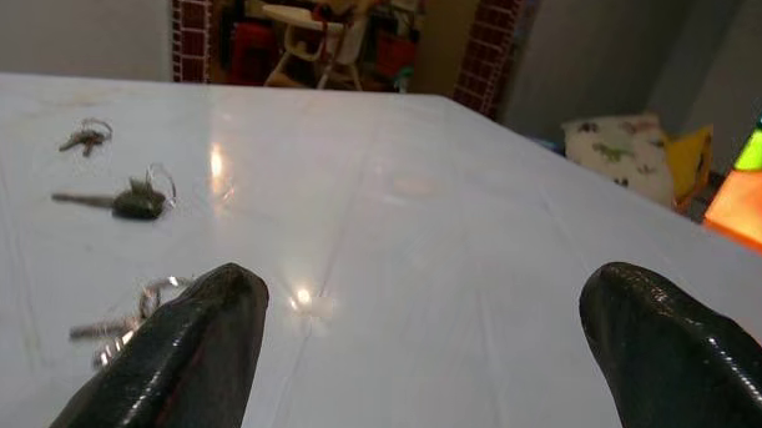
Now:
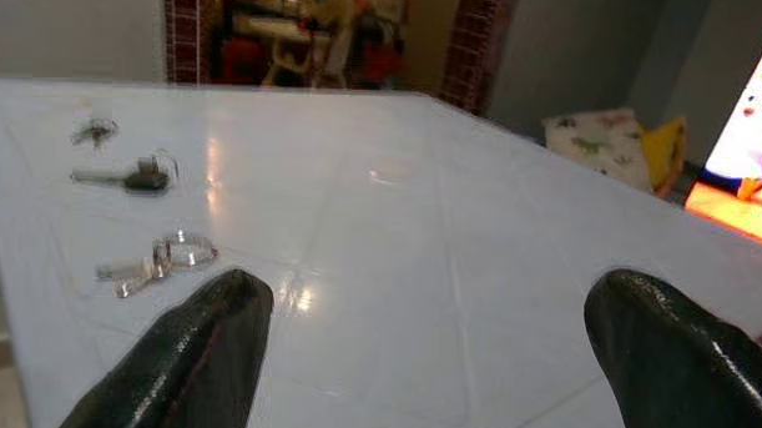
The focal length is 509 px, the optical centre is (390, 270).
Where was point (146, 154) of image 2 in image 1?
[140, 170]
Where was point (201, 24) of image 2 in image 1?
[210, 9]
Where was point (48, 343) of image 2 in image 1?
out of view
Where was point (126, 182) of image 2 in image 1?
[115, 205]
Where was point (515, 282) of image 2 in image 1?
[552, 337]
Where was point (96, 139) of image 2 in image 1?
[86, 145]
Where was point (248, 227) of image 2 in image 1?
[252, 263]
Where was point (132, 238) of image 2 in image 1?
[117, 278]
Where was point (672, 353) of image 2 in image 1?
on the gripper
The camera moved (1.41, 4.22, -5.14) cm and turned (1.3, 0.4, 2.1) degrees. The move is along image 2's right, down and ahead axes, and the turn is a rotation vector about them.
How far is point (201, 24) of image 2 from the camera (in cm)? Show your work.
Match in image 1: (210, 9)
Lens distortion: small
Without the rotation = (210, 9) rotated by (-1.3, -0.4, -2.1) degrees = (199, 30)
Disparity in y = 30 - 24 = 6 px, too small to triangulate
Estimated depth: about 108.1 cm
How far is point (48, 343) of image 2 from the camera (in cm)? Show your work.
Match in image 1: out of view, so can't triangulate
Estimated depth: about 26.4 cm
